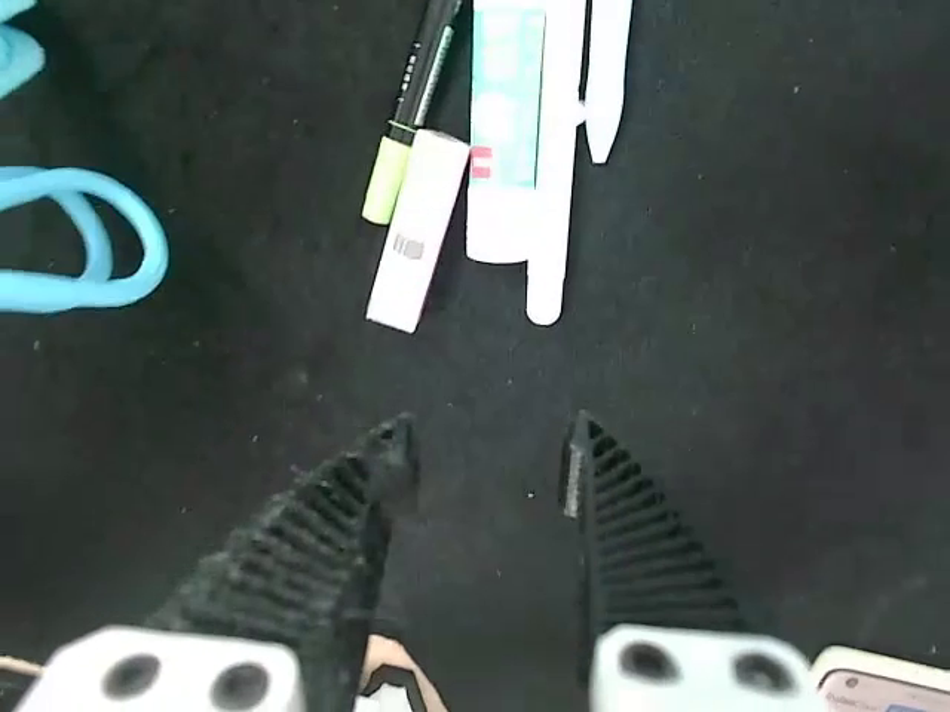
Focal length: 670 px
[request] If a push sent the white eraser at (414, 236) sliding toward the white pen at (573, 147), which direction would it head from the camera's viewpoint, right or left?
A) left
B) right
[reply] B)
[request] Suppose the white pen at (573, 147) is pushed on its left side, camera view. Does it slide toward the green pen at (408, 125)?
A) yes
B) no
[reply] B)
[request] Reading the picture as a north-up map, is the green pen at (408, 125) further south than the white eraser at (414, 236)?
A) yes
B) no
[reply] B)
